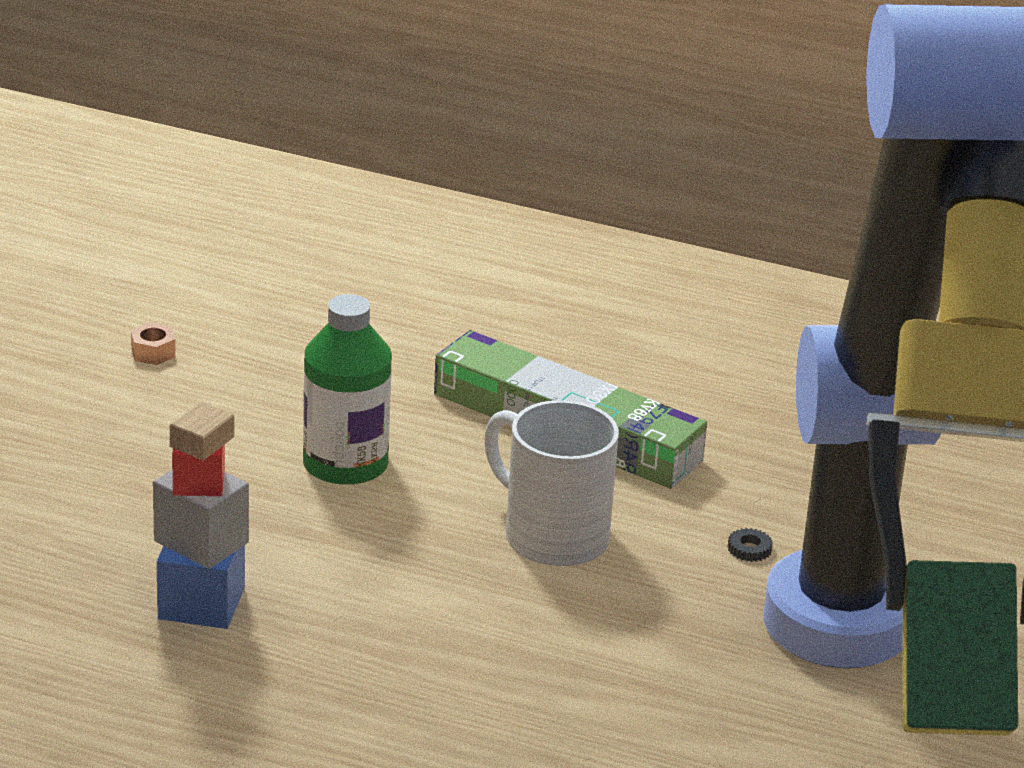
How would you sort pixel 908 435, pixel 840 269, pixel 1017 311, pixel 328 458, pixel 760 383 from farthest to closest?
pixel 840 269
pixel 760 383
pixel 328 458
pixel 908 435
pixel 1017 311

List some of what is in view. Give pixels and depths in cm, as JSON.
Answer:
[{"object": "bottle", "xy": [347, 396], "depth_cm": 203.8}, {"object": "nut", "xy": [153, 343], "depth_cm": 219.9}]

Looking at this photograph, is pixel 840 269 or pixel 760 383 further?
pixel 840 269

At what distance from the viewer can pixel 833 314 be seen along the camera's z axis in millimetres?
2322

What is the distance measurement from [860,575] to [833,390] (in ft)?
0.508

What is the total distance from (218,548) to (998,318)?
0.568 metres

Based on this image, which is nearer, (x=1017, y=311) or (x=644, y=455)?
(x=1017, y=311)

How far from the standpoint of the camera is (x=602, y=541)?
201.5cm

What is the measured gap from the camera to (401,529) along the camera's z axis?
80.11 inches

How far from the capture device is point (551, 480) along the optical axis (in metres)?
1.969

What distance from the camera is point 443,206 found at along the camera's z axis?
2444 millimetres

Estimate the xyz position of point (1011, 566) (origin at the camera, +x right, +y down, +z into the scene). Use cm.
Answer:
(28.1, 10.3, 159.8)

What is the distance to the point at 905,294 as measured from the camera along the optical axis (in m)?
1.744

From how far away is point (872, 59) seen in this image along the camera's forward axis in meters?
1.656

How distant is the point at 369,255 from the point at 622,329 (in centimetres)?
23.1

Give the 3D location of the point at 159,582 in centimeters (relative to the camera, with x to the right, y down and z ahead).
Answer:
(-23.7, 13.4, 191.4)

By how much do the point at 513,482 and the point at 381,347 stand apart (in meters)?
0.144

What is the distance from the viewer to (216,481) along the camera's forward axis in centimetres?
187.8
